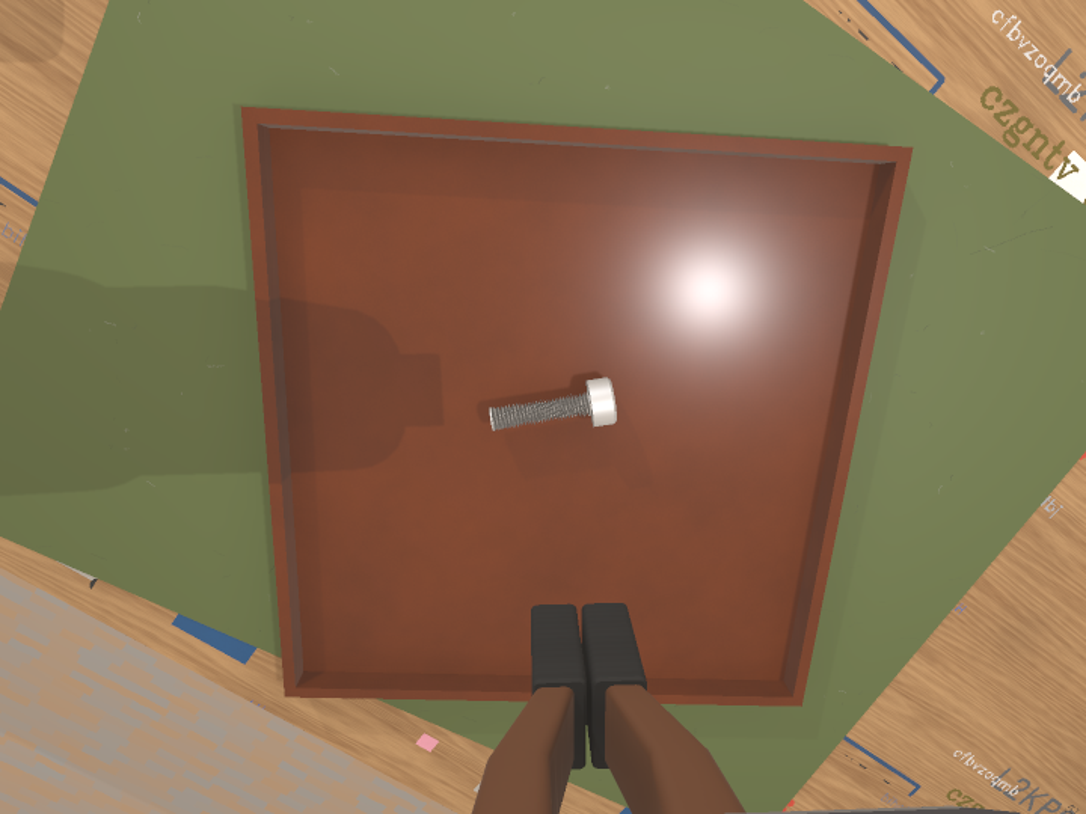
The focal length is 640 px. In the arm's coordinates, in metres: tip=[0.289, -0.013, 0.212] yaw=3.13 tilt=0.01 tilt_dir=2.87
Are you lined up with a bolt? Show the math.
Bolt: at (551, 409)
Where the gripper would land: (547, 416)
Error right in the image ≈ 0.002 m
Error up in the image ≈ 0.004 m
Image right, in the arm's axes = (cos(yaw), sin(yaw)) = (cos(3.13), sin(3.13)) = (-1.000, 0.012)
Image up, in the arm's axes = (-sin(yaw), cos(yaw)) = (-0.012, -1.000)
Move = error right · image right + error up · image up = 0.002 · (-1.000, 0.012) + 0.004 · (-0.012, -1.000) = (-0.002, -0.004) m
Target = tip + move = (0.289, -0.013) + (-0.002, -0.004) = (0.287, -0.017) m
Distance to move = √((-0.002)² + (-0.004)²) = 0.004 m
Lined up (within 0.02 m)? 0.004 < 0.02, so yes
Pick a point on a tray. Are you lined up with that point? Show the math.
Tray: at (536, 305)
Where the gripper would land: (547, 416)
Error right in the image ≈ -0.005 m
Error up in the image ≈ 0.052 m
Image right, in the arm's axes = (cos(yaw), sin(yaw)) = (cos(3.13), sin(3.13)) = (-1.000, 0.012)
Image up, in the arm's axes = (-sin(yaw), cos(yaw)) = (-0.012, -1.000)
Move = error right · image right + error up · image up = -0.005 · (-1.000, 0.012) + 0.052 · (-0.012, -1.000) = (0.004, -0.052) m
Target = tip + move = (0.289, -0.013) + (0.004, -0.052) = (0.293, -0.065) m
Distance to move = √(0.004² + (-0.052)²) = 0.052 m
Lined up (within 0.02 m)? 0.052 ≥ 0.02, so no
